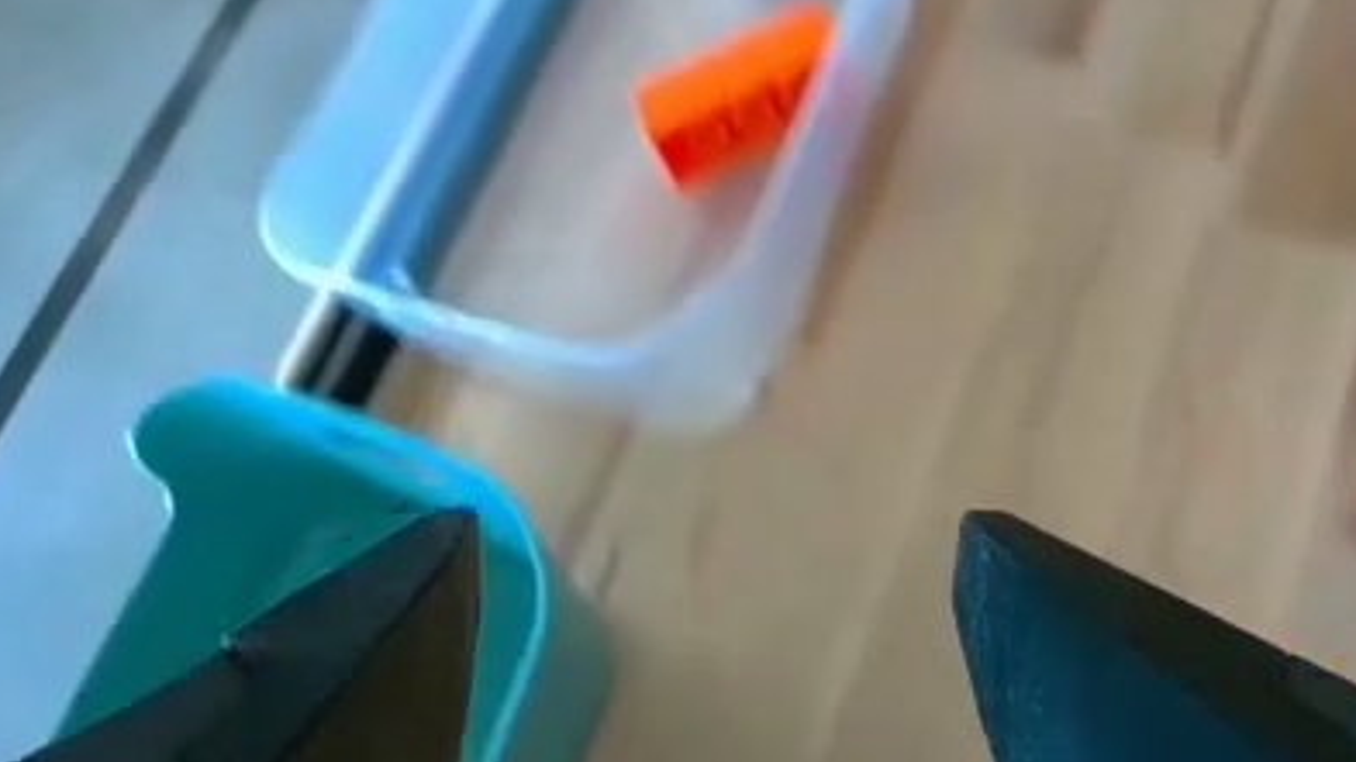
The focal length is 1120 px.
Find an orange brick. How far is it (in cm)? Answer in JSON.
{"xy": [733, 98], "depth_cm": 33.8}
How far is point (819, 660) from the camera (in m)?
0.30
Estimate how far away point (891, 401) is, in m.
0.32
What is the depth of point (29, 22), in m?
1.97
